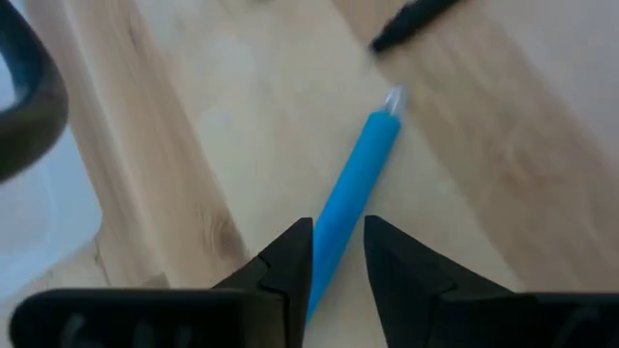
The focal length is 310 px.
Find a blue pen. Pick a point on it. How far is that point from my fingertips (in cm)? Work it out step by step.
Where the fingertips would meet: at (340, 232), depth ≈ 11.0 cm
Blue pen: at (338, 217), depth ≈ 11.9 cm
Ahead = object depth - fingertip depth = 11.9 - 11.0 = 0.9 cm
Right of the fingertips ≈ 0.0 cm
Down from the fingertips ≈ -0.4 cm
Total distance = sqrt(ahead^2 + right^2 + down^2) = sqrt(0.9^2 + 0.0^2 + (-0.4)^2) = 1.0 cm
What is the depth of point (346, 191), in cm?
11.9
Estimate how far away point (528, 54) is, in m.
0.117
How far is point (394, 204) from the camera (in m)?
0.124
